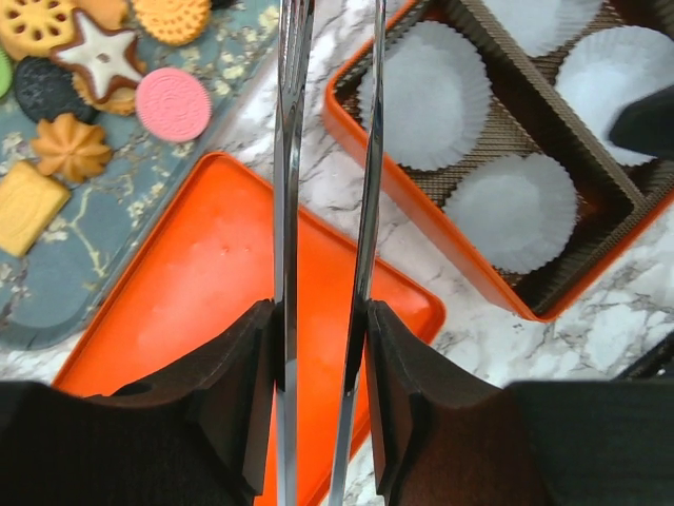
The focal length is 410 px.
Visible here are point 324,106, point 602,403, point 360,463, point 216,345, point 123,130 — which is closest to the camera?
point 602,403

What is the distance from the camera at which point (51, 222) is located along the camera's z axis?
27.2cm

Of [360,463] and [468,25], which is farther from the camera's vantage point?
[360,463]

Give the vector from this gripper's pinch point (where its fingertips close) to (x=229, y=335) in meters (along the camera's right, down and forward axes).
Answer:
(-0.022, 0.001, -0.043)

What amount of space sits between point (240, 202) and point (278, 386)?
0.585ft

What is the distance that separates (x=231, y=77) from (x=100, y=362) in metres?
0.22

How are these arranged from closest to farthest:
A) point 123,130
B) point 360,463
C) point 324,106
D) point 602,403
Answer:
point 602,403 < point 324,106 < point 123,130 < point 360,463

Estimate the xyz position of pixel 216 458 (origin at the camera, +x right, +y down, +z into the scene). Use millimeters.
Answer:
(-22, 35, 72)

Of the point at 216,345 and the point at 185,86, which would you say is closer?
the point at 216,345

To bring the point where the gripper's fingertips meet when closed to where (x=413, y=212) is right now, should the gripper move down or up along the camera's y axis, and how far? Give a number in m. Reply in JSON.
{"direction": "up", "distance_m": 0.049}

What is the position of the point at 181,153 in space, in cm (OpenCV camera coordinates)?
(-10.6, -7.0, 27.5)

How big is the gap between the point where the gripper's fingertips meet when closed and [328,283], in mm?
147

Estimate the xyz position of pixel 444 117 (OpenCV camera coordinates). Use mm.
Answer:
(74, -99, 290)

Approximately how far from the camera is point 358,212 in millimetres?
295

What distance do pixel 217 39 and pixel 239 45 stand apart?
15 millimetres

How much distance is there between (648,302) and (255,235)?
0.31 meters

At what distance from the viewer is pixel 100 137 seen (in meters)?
0.26

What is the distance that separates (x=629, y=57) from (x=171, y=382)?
358 millimetres

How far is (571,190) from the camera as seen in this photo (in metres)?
0.28

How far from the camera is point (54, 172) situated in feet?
0.83

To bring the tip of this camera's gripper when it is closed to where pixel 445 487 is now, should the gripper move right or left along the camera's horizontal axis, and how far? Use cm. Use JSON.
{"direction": "right", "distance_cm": 2.0}

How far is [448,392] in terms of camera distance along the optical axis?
0.227 ft

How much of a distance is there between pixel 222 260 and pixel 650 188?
292 millimetres

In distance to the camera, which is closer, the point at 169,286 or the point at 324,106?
the point at 324,106

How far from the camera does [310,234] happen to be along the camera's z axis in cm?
29.2

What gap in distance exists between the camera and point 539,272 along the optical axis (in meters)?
0.29

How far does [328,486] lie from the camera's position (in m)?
0.31
